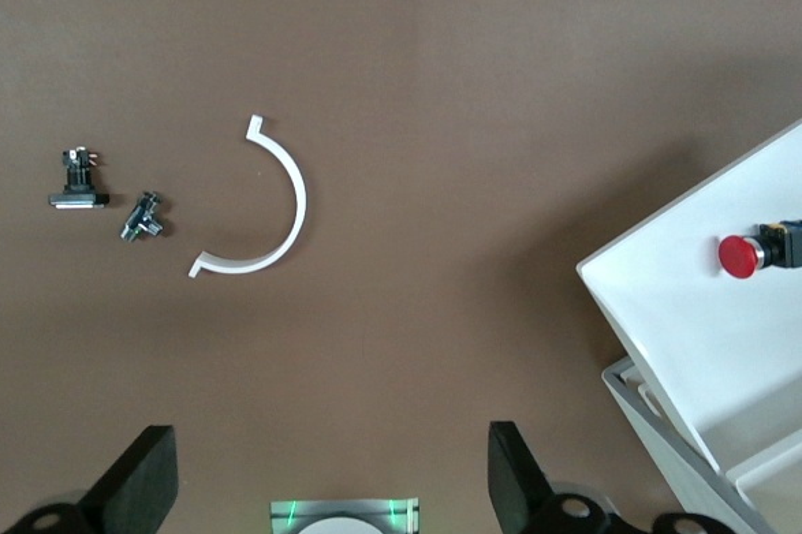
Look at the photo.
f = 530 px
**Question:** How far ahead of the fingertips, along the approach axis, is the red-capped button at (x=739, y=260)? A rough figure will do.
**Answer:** 29 centimeters

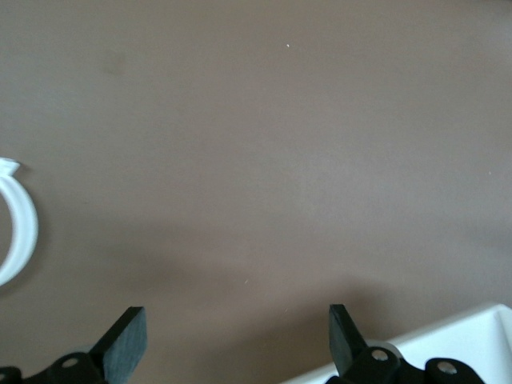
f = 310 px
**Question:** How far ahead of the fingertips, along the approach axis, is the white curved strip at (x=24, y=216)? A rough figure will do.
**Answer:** 20 centimeters

